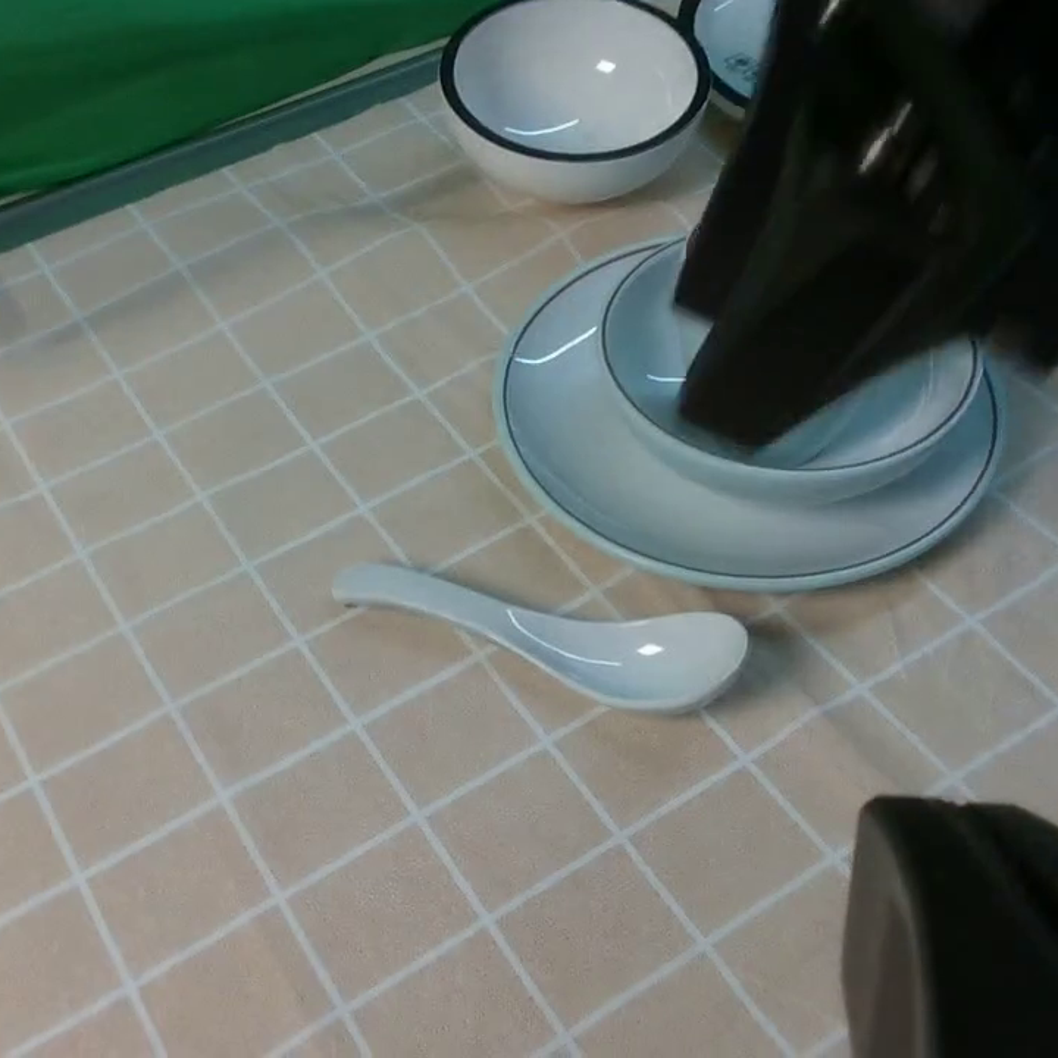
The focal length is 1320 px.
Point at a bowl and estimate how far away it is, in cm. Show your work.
Position in the image: (572, 75)
Edge pixels: (447, 102), (706, 102)
Apparent span = 706 - 447 = 259 px
Actual span ≈ 10.6 cm
Distance = focal length · actual span / apparent span = 1320 · 10.6 / 259 = 54.0 cm
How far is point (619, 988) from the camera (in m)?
0.371
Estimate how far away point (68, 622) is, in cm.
46.0
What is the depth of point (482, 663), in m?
0.440
